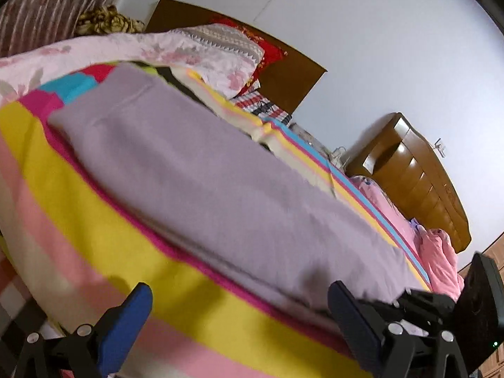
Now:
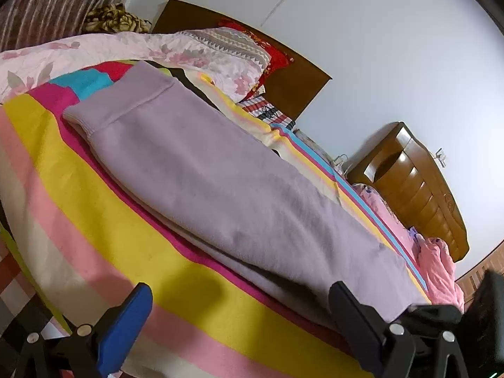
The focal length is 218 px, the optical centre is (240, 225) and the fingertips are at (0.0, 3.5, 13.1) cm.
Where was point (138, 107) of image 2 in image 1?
[120, 108]
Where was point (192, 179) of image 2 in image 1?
[174, 178]
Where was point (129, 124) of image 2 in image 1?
[111, 126]
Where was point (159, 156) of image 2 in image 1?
[141, 156]
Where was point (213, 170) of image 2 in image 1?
[197, 168]
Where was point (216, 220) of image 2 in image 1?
[199, 219]
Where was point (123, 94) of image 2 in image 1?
[105, 96]
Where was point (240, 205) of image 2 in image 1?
[225, 203]
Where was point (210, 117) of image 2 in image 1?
[195, 114]
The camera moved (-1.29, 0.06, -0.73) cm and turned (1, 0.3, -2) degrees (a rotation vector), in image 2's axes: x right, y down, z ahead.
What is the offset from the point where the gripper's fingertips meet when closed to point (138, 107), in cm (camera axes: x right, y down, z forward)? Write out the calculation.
Same point in image 1: (120, 108)
Lens distortion: too large to triangulate
Estimated depth ≈ 18.6 cm
Right of the camera ≈ -10.6 cm
Down from the camera ≈ -12.4 cm
From the fingertips = (right, down, depth) - fingertips = (-10.6, -12.4, 18.6) - (0.0, 3.5, 13.1) = (-10.6, -15.9, 5.5) cm
Between the fingers? no
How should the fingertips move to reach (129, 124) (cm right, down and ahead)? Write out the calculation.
Same point in image 1: (111, 126)
Lens distortion: too large to triangulate
Estimated depth ≈ 17.3 cm
Right of the camera ≈ -10.6 cm
Down from the camera ≈ -9.7 cm
From the fingertips = (right, down, depth) - fingertips = (-10.6, -9.7, 17.3) - (0.0, 3.5, 13.1) = (-10.6, -13.2, 4.2) cm
Between the fingers? no
